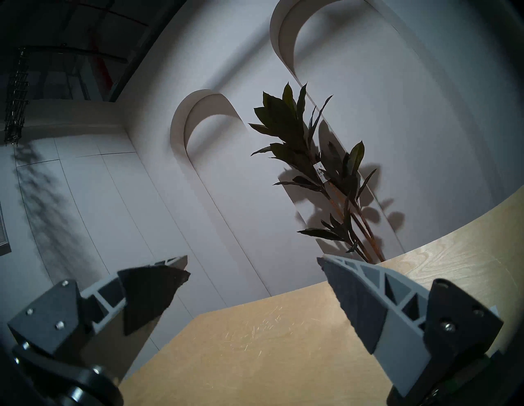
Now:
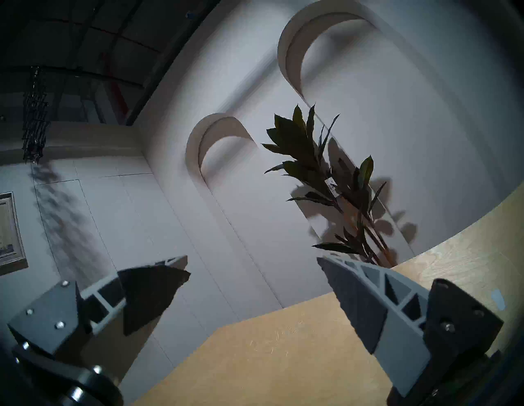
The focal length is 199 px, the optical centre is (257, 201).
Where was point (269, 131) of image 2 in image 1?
[256, 110]
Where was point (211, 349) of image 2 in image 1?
[189, 338]
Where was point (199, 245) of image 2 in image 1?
[185, 227]
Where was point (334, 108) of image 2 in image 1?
[326, 89]
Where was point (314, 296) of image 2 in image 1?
[298, 279]
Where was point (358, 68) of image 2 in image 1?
[354, 48]
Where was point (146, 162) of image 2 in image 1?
[129, 140]
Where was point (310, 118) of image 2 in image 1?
[301, 98]
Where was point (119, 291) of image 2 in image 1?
on the gripper
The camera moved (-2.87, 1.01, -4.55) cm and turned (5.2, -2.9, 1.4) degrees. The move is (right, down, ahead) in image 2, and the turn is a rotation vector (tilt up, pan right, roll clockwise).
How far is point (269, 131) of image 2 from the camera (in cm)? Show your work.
In image 1: (256, 110)
Lens distortion: small
With the camera's turn undone = (256, 110) rotated by (-5.2, 2.9, -1.4) degrees = (264, 131)
Parallax in x = 264 - 269 = -5 px, too small to triangulate
Estimated depth ~ 116.6 cm
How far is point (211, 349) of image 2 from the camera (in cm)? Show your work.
In image 1: (189, 338)
Lens distortion: too large to triangulate
Estimated depth ~ 60.0 cm
